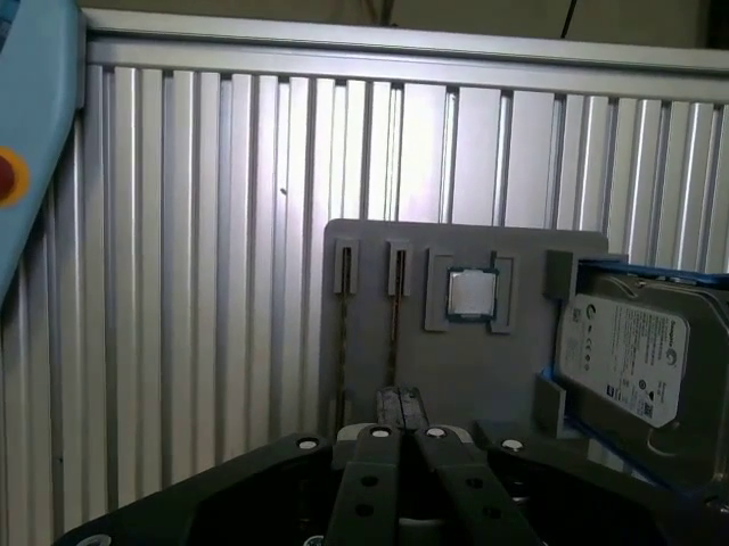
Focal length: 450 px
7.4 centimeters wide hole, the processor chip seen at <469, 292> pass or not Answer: yes
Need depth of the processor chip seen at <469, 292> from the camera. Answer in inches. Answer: 12.3 inches
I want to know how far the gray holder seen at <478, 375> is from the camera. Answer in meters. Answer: 0.329 meters
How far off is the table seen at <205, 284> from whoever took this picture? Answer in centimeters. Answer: 32.4 centimeters
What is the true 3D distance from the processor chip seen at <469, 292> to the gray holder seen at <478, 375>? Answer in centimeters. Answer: 6.5 centimeters
